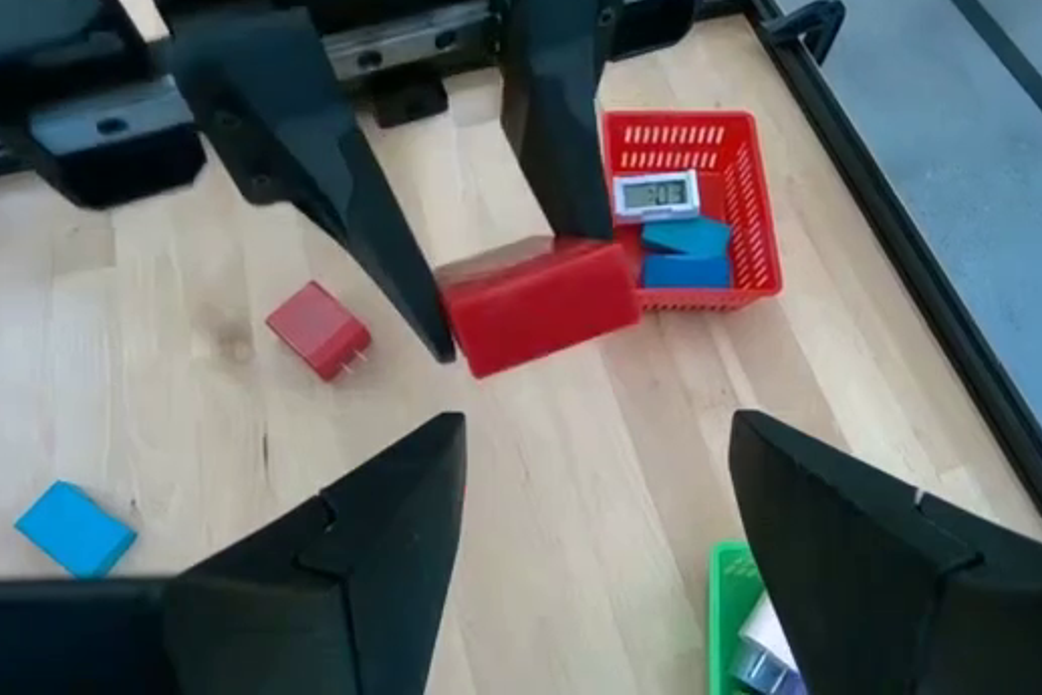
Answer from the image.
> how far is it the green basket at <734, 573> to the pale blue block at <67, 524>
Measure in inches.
16.1 inches.
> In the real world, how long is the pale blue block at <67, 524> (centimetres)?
6.4 centimetres.
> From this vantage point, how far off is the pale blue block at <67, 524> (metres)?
0.404 metres.
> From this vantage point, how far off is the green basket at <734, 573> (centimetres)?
38.3 centimetres.
